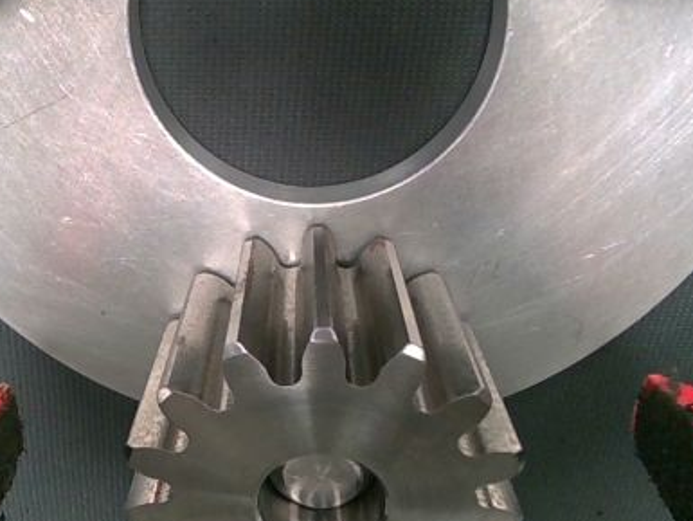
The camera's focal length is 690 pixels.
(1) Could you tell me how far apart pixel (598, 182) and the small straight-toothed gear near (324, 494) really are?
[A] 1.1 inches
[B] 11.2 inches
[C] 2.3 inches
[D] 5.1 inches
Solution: C
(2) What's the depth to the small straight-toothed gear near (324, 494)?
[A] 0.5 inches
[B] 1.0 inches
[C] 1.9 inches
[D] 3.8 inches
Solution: D
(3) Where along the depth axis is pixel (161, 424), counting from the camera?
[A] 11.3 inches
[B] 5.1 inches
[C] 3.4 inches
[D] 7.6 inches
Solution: C
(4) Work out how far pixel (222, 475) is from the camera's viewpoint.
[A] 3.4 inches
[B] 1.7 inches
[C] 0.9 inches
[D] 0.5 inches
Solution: A
